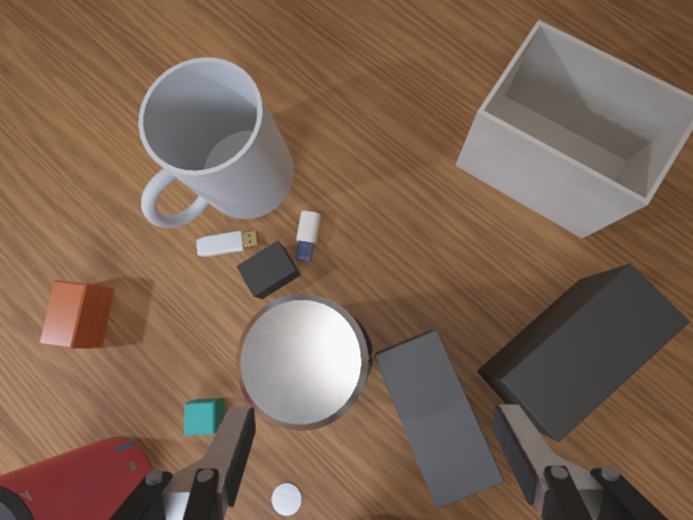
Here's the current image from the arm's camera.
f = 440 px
Of the plug near 307,234 and the can near 303,361, the shallower in depth is the can.
Comparing how far the block near 268,270 and the box near 437,418 are from the camera, the nearer is the box.
From the viewpoint of this photo, the coin near 286,499 is 13 inches away.
